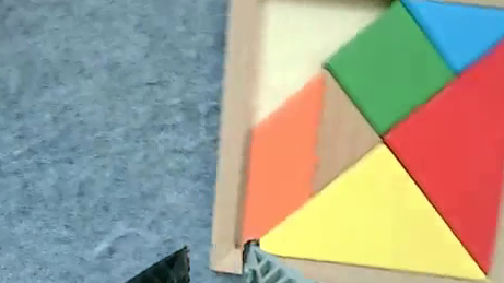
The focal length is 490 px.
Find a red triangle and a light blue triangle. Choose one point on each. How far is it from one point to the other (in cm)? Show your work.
Red triangle: at (463, 148), depth: about 18.8 cm
Light blue triangle: at (463, 27), depth: about 18.1 cm
Offset in the image plane: about 4.3 cm
Depth offset = 18.8 - 18.1 = 0.7 cm
Distance = sqrt(offset in the image plane^2 + depth offset^2) = sqrt(4.3^2 + 0.7^2) = 4.4 cm
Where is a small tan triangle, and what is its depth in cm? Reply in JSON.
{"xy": [342, 138], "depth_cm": 19.2}
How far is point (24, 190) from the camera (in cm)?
20.9
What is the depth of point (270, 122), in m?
0.196
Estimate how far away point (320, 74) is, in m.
0.192
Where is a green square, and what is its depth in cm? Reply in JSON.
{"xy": [391, 65], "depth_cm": 18.5}
